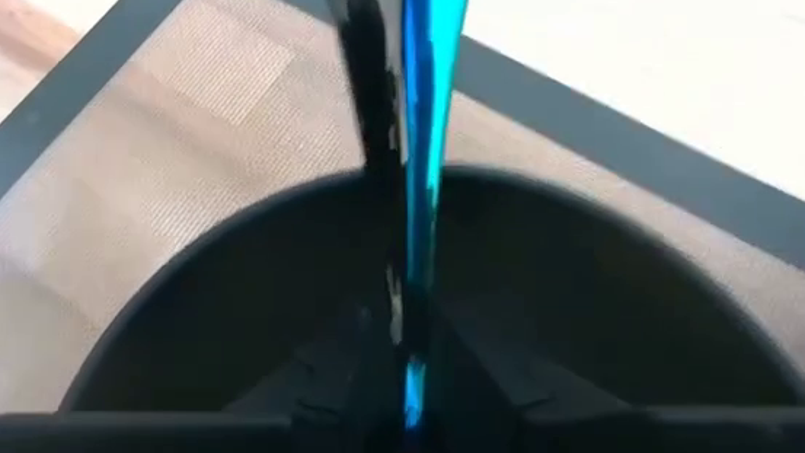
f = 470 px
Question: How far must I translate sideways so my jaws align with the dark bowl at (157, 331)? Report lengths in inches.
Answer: 2.1 inches left

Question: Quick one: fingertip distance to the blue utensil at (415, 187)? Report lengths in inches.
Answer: approximately 1.2 inches

